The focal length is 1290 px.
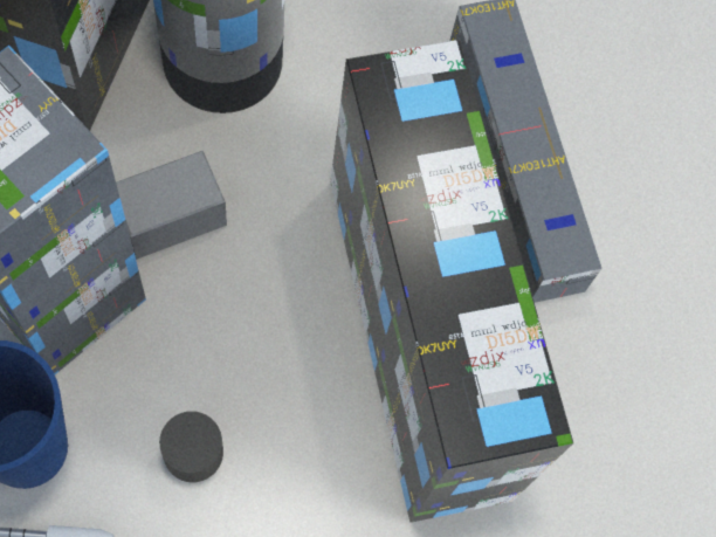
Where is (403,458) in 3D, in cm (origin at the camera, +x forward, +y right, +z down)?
(70.4, 2.5, 10.3)

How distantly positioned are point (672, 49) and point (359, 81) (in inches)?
11.28

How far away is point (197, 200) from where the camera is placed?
74.0cm

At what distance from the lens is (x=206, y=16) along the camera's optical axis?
0.696 metres

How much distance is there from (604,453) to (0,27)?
0.413 metres

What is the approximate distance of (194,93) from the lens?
0.784 meters

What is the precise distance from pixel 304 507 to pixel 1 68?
0.298 metres

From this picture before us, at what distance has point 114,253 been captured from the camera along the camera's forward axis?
662 millimetres

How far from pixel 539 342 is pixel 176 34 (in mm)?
280

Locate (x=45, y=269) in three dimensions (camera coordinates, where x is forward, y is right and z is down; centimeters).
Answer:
(61.2, -14.9, 0.1)

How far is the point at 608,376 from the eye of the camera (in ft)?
2.500

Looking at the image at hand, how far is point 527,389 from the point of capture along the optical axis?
59.5 centimetres

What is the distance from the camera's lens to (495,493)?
685 mm

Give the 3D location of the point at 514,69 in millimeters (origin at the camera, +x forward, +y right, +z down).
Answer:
(779, 94, -119)

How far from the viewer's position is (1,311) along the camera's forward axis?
69.0cm

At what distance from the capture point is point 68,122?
566 mm
